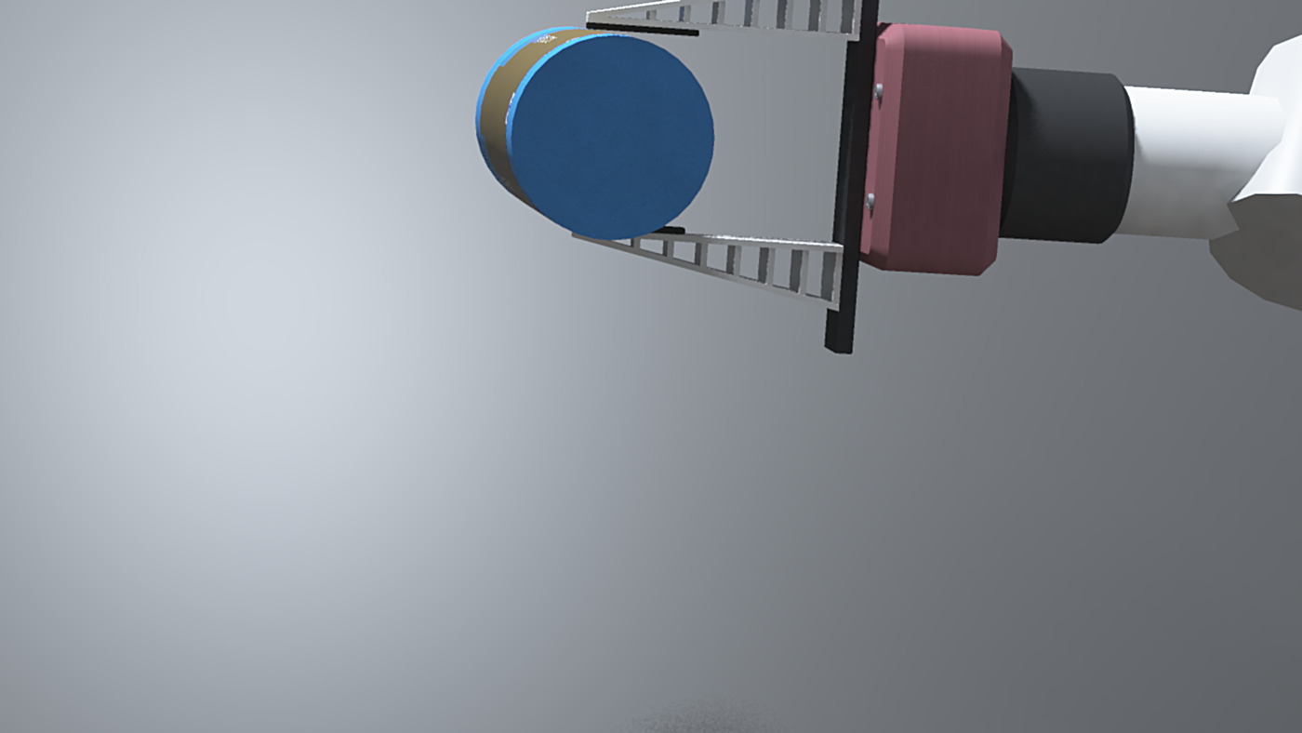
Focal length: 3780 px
camera to pixel (x=1069, y=66) distance pls
(in cm) The depth is 150 centimetres.
Guess how far the bottle at (x=595, y=131) is from the lens. (in cm) The camera is 109 centimetres from the bottle at (x=595, y=131).
How far from pixel (x=1069, y=66) is the bottle at (x=595, y=131) in cm? Somewhere around 45 centimetres.
What's the distance between pixel (x=1150, y=255) and pixel (x=1006, y=560) in cm? approx 15 centimetres
Could you estimate how far pixel (x=1150, y=255) is from the camera in cm? That's 145 centimetres.
Pixel (x=1006, y=560) is how far from the camera in cm? It's about 138 centimetres away.
Find out if pixel (x=1245, y=132) is farther than 300 centimetres from the camera No.
Give me the range from the camera to pixel (x=989, y=35). (in cm) Somewhere near 116 centimetres.
